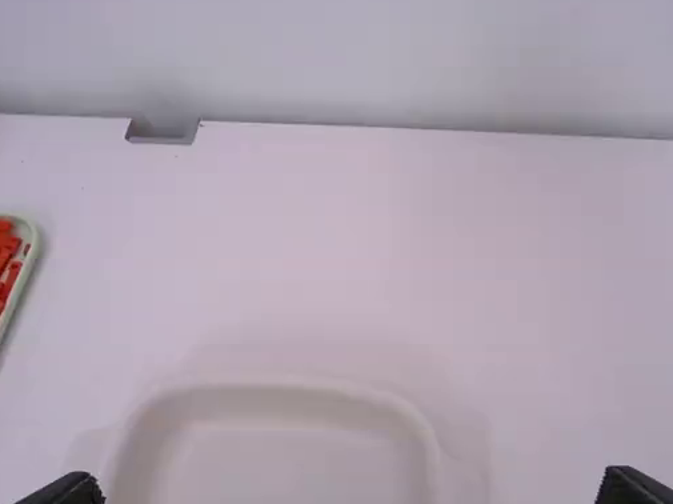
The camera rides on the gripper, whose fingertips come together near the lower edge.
<question>How far forward, along the gripper's axis, is the empty dish seen at (x=280, y=495) from the tips of the jaws? [m]</question>
<answer>0.168</answer>
<question>Looking at the image, is the empty dish seen at (x=280, y=495) situated on the gripper's left or right?</question>
<answer>left</answer>
